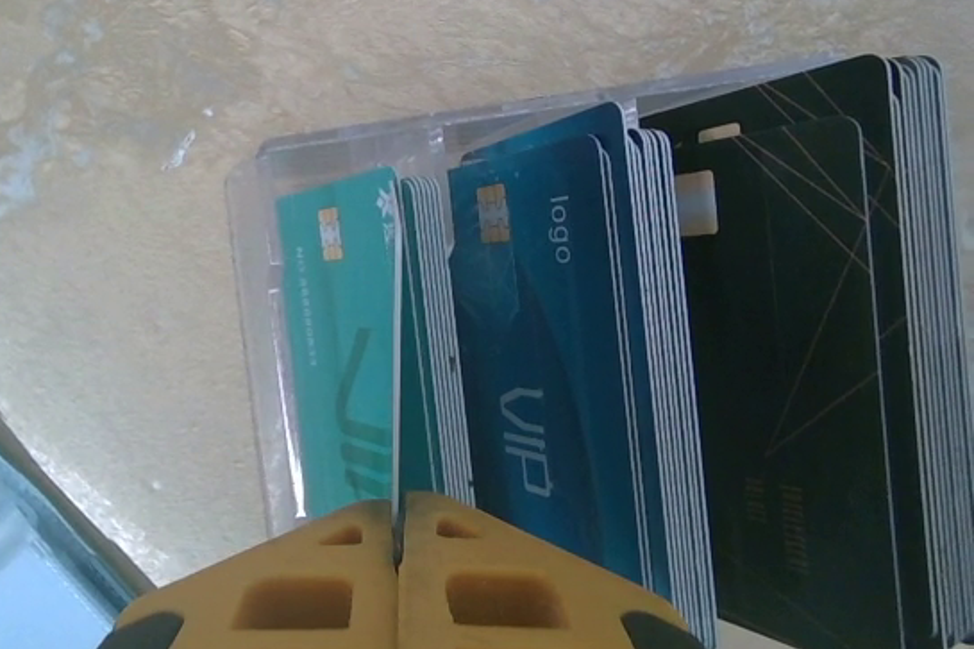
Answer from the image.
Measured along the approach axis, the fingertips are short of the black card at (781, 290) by 3.1 cm.
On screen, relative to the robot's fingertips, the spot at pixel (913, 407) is higher.
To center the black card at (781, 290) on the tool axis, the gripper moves 6.0 cm right and 2.0 cm up.
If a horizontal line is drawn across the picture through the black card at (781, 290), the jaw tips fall below it.
